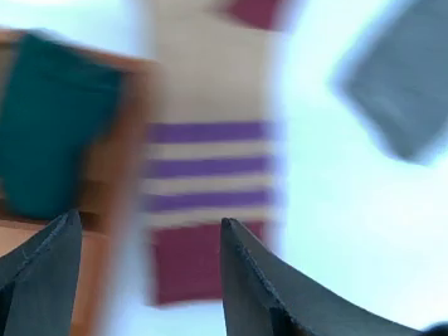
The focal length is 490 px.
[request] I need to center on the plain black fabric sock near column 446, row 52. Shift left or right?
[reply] The plain black fabric sock near column 446, row 52? right.
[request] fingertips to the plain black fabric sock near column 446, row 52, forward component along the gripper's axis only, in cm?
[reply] 17.9 cm.
